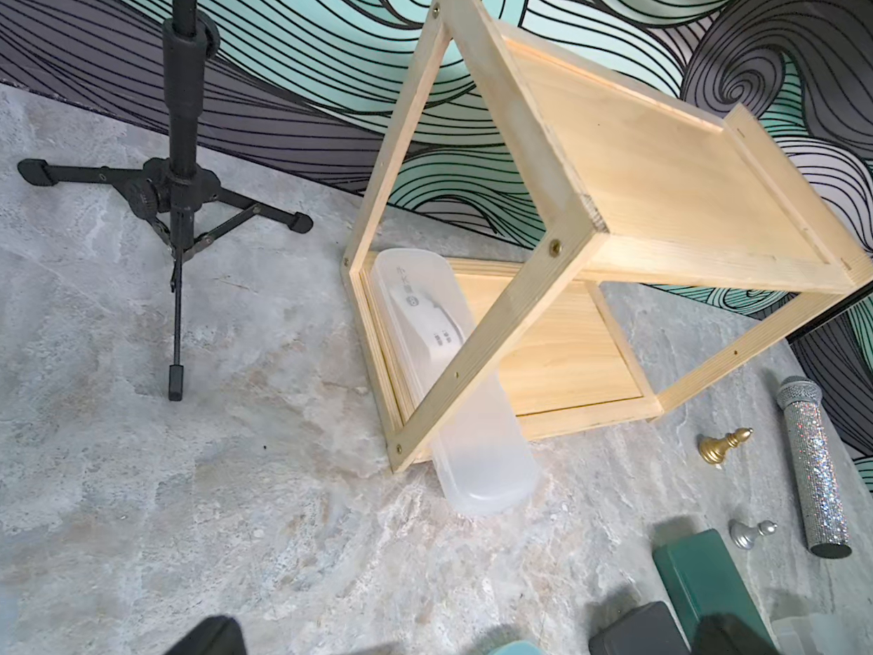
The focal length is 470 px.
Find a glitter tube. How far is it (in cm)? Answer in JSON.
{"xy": [798, 395], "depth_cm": 62.7}
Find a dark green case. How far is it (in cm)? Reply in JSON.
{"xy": [704, 585], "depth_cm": 39.7}
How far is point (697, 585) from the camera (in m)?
0.394
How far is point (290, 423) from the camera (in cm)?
32.8
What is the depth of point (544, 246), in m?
0.195
